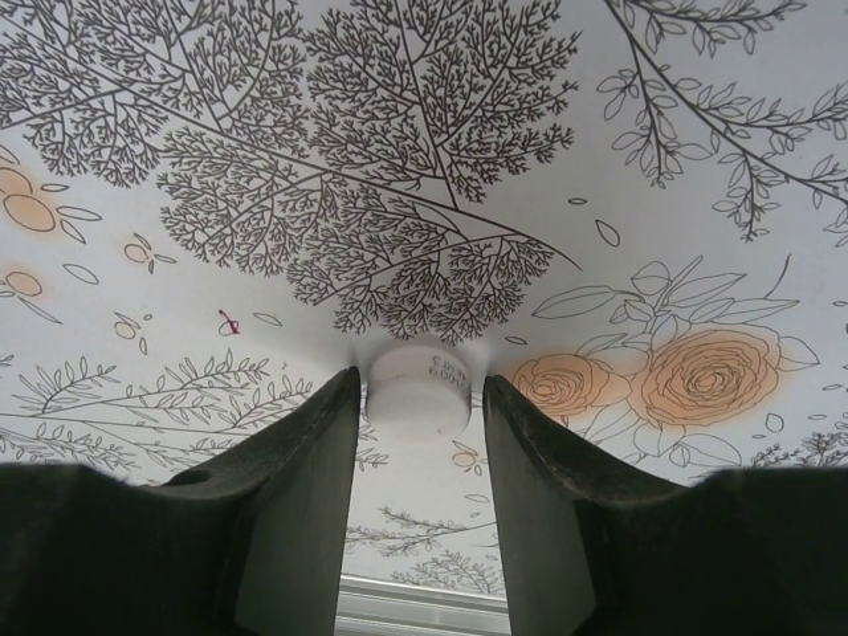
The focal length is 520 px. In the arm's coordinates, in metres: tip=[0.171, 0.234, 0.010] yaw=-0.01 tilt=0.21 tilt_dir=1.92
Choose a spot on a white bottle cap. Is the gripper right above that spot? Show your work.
White bottle cap: at (419, 384)
Going straight down, the gripper lands at: (420, 382)
Offset right in the picture ≈ 0.001 m
Offset up in the picture ≈ 0.008 m
Picture right, in the arm's axes = (cos(yaw), sin(yaw)) = (cos(-0.01), sin(-0.01)) = (1.000, -0.010)
Picture up, in the arm's axes = (-sin(yaw), cos(yaw)) = (0.010, 1.000)
Move = offset right × picture right + offset up × picture up = 0.001 × (1.000, -0.010) + 0.008 × (0.010, 1.000) = (0.001, 0.008) m
Goal = tip + move = (0.171, 0.234) + (0.001, 0.008) = (0.172, 0.242) m
Distance to move = √(0.001² + 0.008²) = 0.008 m
Lined up (within 0.02 m)? 0.008 < 0.02, so yes
